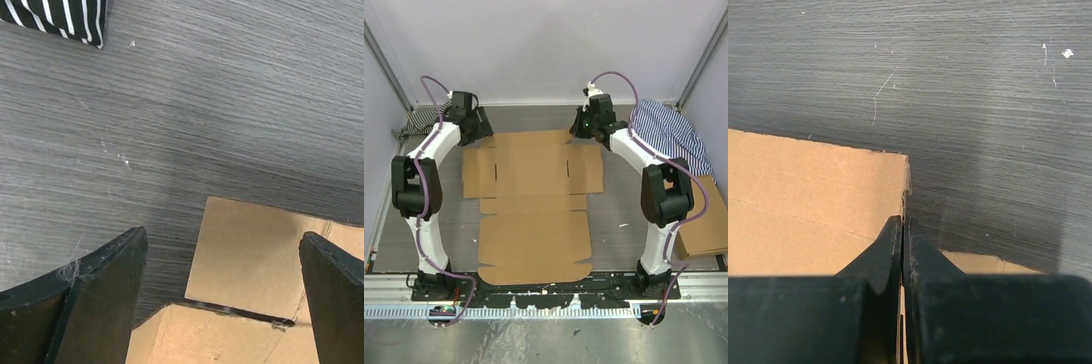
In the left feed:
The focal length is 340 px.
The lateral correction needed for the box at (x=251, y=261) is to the right.
